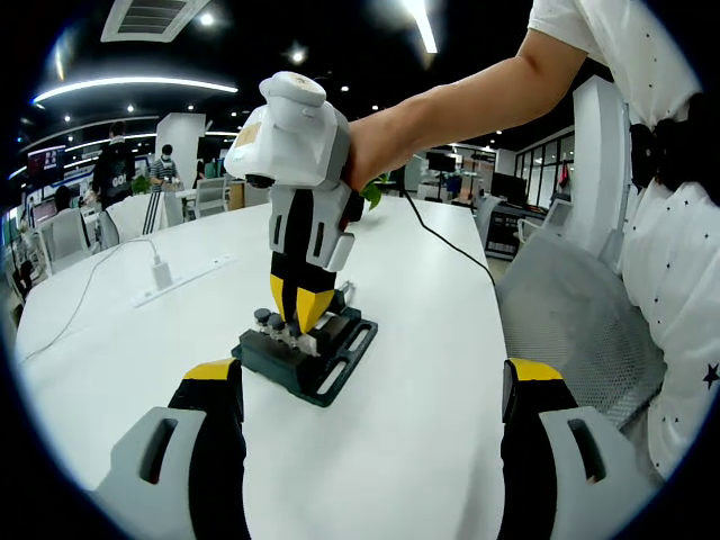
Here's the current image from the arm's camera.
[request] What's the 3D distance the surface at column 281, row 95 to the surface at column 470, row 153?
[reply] Best guess: 6.992 metres.
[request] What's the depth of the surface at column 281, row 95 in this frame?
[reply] Maybe 0.100 metres.
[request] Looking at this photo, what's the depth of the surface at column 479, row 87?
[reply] The depth is 0.142 metres.
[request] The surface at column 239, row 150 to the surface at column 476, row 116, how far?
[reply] roughly 0.181 metres
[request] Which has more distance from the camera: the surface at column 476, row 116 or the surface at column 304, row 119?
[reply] The farther one is the surface at column 476, row 116.
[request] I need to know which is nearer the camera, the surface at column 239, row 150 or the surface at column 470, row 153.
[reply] That would be the surface at column 239, row 150.
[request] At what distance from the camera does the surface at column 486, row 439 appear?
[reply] Around 0.156 metres.
